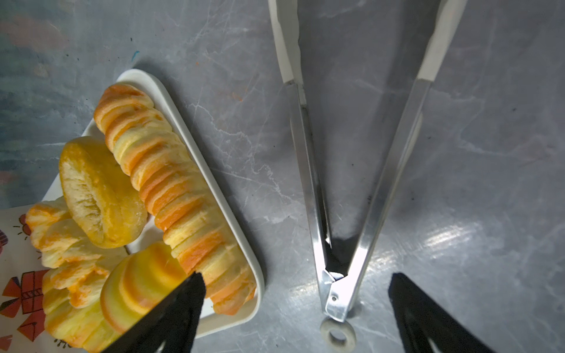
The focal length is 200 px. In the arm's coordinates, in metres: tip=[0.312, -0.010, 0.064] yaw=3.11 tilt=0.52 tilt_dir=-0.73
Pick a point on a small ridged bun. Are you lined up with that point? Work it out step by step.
Small ridged bun: pixel (106, 209)
Where the gripper would land: (314, 248)
Error right in the image ≈ -0.165 m
Error up in the image ≈ 0.012 m
Image right, in the arm's axes = (cos(yaw), sin(yaw)) = (cos(3.11), sin(3.11)) = (-1.000, 0.032)
Image up, in the arm's axes = (-sin(yaw), cos(yaw)) = (-0.032, -1.000)
Move = error right × image right + error up × image up = -0.165 × (-1.000, 0.032) + 0.012 × (-0.032, -1.000) = (0.165, -0.017) m
Target = tip + move = (0.312, -0.010) + (0.165, -0.017) = (0.477, -0.027) m
Length of the move = √(0.165² + (-0.017)²) = 0.166 m
Lined up (within 0.02 m)? 0.166 ≥ 0.02, so no
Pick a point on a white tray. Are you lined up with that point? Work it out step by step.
White tray: pixel (214, 322)
Where the gripper would land: (314, 248)
Error right in the image ≈ -0.098 m
Error up in the image ≈ -0.095 m
Image right, in the arm's axes = (cos(yaw), sin(yaw)) = (cos(3.11), sin(3.11)) = (-1.000, 0.032)
Image up, in the arm's axes = (-sin(yaw), cos(yaw)) = (-0.032, -1.000)
Move = error right × image right + error up × image up = -0.098 × (-1.000, 0.032) + (-0.095) × (-0.032, -1.000) = (0.101, 0.092) m
Target = tip + move = (0.312, -0.010) + (0.101, 0.092) = (0.413, 0.082) m
Length of the move = √(0.101² + 0.092²) = 0.137 m
Lined up (within 0.02 m)? 0.137 ≥ 0.02, so no
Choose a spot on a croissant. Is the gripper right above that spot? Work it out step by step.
Croissant: pixel (148, 148)
Where the gripper would land: (314, 248)
Error right in the image ≈ -0.130 m
Error up in the image ≈ 0.057 m
Image right, in the arm's axes = (cos(yaw), sin(yaw)) = (cos(3.11), sin(3.11)) = (-1.000, 0.032)
Image up, in the arm's axes = (-sin(yaw), cos(yaw)) = (-0.032, -1.000)
Move = error right × image right + error up × image up = -0.130 × (-1.000, 0.032) + 0.057 × (-0.032, -1.000) = (0.128, -0.061) m
Target = tip + move = (0.312, -0.010) + (0.128, -0.061) = (0.440, -0.071) m
Length of the move = √(0.128² + (-0.061)²) = 0.142 m
Lined up (within 0.02 m)? 0.142 ≥ 0.02, so no
